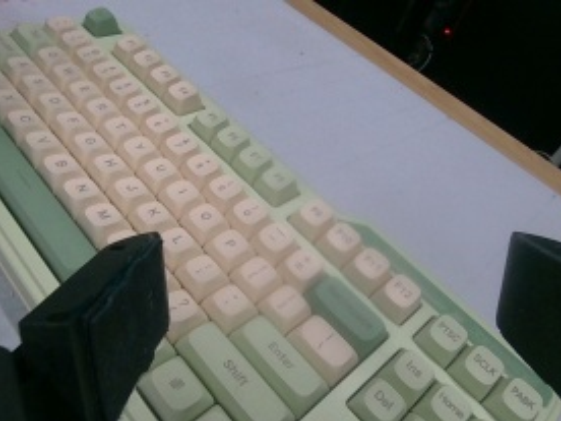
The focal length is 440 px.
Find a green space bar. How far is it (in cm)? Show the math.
Pixel: (55, 234)
Edges: (5, 201), (38, 177)
Span in pixels = sqrt((38 - 5)^2 + (201 - 177)^2) = 41 px
Real span ≈ 1.7 cm
Distance from the camera = focal length * real span / span in pixels = 440 * 1.7 / 41 = 18.2 cm
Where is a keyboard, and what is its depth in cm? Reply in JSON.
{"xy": [330, 379], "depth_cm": 17.4}
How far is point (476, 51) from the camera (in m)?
1.729
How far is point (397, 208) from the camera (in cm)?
30.8
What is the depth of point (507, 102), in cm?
165.7
